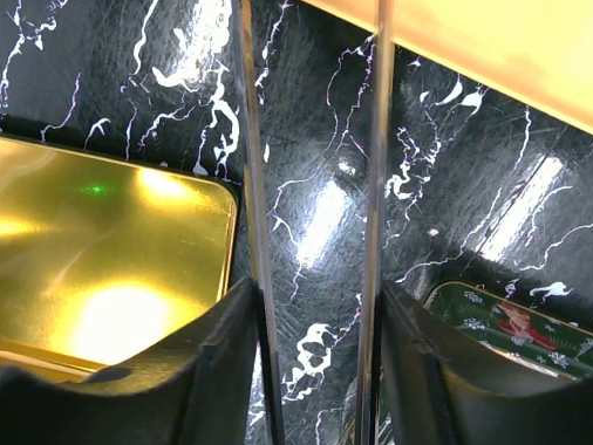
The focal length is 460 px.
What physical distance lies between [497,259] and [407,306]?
0.552 feet

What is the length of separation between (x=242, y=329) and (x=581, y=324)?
0.246 metres

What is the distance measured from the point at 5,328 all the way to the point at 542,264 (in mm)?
349

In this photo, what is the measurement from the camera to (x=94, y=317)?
1.006 feet

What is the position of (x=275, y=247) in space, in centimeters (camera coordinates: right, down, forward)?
(-1.2, 1.5, 27.0)

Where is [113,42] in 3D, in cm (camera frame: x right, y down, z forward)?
(-9.1, -8.9, 23.3)

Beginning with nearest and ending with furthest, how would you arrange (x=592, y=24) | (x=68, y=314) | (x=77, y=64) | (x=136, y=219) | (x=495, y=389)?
(x=495, y=389) < (x=592, y=24) < (x=77, y=64) < (x=136, y=219) < (x=68, y=314)

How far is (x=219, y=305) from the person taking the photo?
0.391 feet

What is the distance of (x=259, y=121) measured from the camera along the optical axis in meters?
0.240

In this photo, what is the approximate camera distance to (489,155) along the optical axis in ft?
0.763

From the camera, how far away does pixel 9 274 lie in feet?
0.983

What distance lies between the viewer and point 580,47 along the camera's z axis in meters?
0.204

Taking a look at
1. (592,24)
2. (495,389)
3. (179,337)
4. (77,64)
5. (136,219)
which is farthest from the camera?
(136,219)

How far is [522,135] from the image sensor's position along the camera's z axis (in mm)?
226

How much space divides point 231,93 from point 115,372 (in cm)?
18.3

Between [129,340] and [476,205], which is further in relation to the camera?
[129,340]

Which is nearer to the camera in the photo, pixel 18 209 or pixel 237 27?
pixel 237 27

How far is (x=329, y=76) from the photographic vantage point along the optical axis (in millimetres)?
226

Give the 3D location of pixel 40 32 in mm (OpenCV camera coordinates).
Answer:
(-127, -95, 235)

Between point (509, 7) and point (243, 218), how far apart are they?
6.69 inches

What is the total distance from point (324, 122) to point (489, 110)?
0.083m

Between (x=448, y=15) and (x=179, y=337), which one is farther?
(x=448, y=15)

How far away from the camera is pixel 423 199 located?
0.247 m
